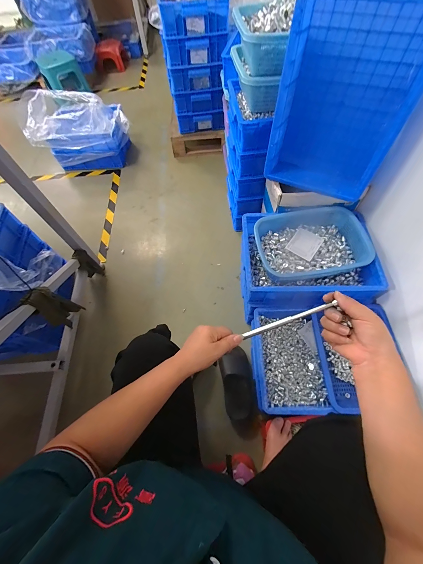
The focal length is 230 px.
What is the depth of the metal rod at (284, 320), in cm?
40.9
